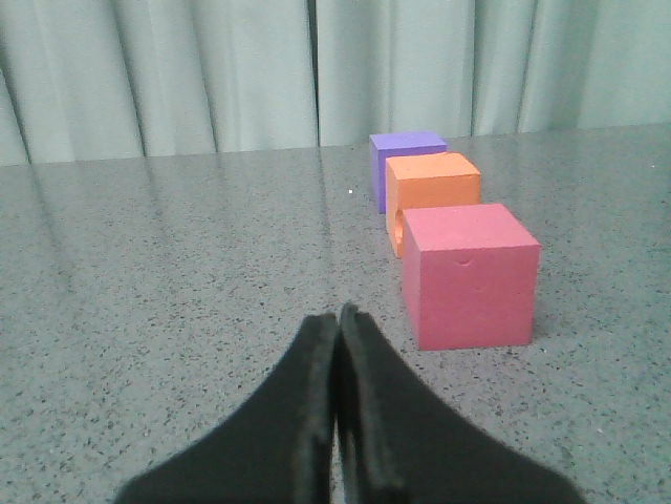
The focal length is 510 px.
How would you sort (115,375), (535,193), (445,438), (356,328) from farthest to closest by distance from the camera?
(535,193) > (115,375) > (356,328) > (445,438)

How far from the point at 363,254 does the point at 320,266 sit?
3.6 cm

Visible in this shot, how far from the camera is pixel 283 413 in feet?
0.249

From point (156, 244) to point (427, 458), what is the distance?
1.318ft

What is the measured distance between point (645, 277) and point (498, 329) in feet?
0.433

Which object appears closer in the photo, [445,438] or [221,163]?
[445,438]

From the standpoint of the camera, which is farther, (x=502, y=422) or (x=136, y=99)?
(x=136, y=99)

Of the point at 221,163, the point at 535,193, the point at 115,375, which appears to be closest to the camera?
the point at 115,375

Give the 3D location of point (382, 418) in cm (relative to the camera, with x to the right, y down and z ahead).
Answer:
(0.7, 2.7, 7.4)

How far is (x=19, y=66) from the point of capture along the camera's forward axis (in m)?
0.653

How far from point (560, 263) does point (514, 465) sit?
12.73 inches

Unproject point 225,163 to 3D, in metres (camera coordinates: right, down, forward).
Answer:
(-0.141, -0.083, 0.656)

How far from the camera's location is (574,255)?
1.204ft

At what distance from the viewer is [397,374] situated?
89 mm

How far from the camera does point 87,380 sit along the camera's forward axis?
10.62 inches

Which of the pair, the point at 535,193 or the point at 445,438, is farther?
the point at 535,193

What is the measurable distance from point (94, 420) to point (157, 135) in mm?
525

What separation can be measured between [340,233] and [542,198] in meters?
0.194

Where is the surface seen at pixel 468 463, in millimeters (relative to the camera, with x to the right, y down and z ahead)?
(16, 29, 64)

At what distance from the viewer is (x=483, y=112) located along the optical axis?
0.710 m

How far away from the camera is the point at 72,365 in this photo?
0.925 ft

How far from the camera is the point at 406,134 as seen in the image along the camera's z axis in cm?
48.7

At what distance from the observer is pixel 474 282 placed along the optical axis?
25.9cm
